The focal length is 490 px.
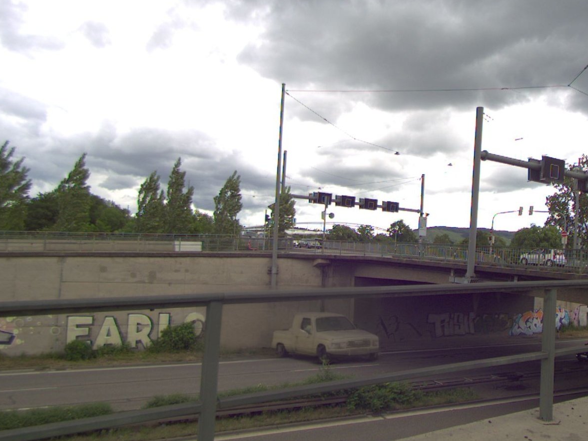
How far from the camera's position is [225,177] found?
1880 inches

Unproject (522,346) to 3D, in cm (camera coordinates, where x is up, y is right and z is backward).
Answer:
(-987, 1867, -3785)

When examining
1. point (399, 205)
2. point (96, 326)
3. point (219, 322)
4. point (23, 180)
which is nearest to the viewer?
point (96, 326)

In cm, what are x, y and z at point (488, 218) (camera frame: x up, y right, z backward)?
(28, 2412, -5848)

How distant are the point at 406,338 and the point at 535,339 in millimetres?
12522

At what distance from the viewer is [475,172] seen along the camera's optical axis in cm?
2422

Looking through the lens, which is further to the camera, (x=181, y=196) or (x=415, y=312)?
(x=181, y=196)

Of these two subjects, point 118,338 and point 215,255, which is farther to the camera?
point 215,255

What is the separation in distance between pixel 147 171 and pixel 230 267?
13.9m

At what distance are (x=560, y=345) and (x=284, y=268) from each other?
78.6 ft

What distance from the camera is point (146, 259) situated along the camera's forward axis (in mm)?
32664

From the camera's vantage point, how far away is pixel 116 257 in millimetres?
31997

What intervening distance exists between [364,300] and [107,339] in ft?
59.7

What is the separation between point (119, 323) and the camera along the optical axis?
105 ft

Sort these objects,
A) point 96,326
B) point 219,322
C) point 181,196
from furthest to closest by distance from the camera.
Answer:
point 181,196, point 219,322, point 96,326

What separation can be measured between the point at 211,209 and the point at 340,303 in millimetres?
15677

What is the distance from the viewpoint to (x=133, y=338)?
105ft

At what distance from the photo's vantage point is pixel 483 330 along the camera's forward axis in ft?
144

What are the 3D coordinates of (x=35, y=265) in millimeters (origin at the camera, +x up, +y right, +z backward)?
(-2550, -14656, -30422)

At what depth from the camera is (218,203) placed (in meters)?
46.7

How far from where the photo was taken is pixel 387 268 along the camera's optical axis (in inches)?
1324

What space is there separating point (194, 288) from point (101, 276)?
5.53 metres

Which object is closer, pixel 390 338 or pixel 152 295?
pixel 152 295
